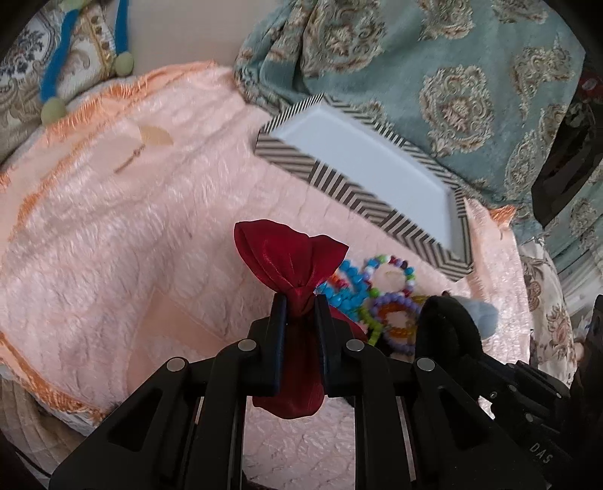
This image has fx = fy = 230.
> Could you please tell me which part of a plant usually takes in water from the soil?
The roots
> Camera-to-surface at <321, 171> range? Answer in cm. Tell me briefly.
It's roughly 24.9cm from the lens.
> From the camera's point of view, is the surface at <236, 369> or the red satin bow at pixel <290, 260> farther away? Tell me briefly.
The red satin bow at pixel <290, 260> sits farther back.
> Distance to the surface at <153, 158> exceeds distance to the pink furry blanket at pixel <113, 240> by how much? Answer in cm. Tell me briefly.
I'd say 8.2cm.
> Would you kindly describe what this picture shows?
A black gripper is over a pink quilted bedspread with a dark red satin bow, some colorful beaded bracelets and a white tray with a striped rim, next to a teal patterned fabric.
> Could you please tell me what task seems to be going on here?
Picking up small accessories
